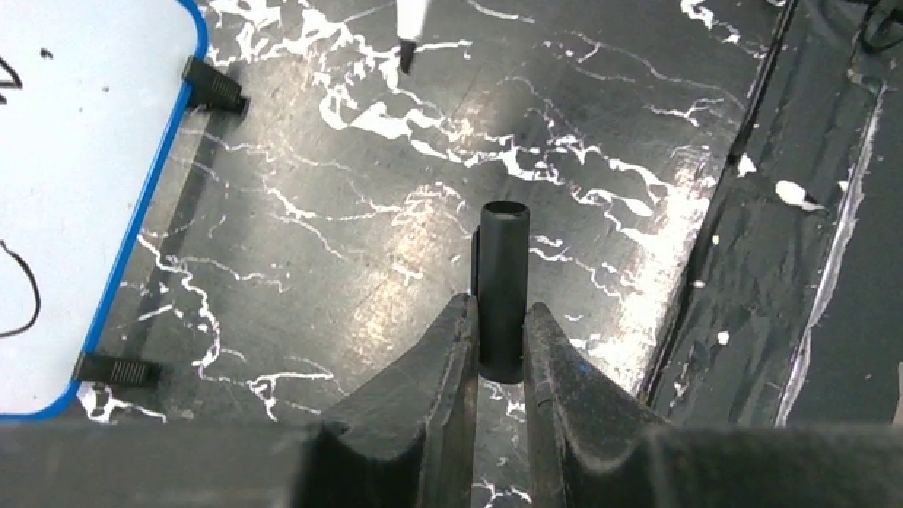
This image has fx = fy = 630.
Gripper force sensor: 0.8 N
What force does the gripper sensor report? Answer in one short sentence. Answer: The gripper force sensor reads 0.8 N.
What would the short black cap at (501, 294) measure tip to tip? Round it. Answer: ~4 cm.
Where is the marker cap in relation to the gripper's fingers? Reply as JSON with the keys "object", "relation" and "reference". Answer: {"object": "marker cap", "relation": "between", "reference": "gripper fingers"}
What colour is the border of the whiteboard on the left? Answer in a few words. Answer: Blue
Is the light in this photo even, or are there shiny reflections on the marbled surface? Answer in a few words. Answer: Shiny reflections on the surface
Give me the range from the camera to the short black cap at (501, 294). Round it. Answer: ~14 cm.
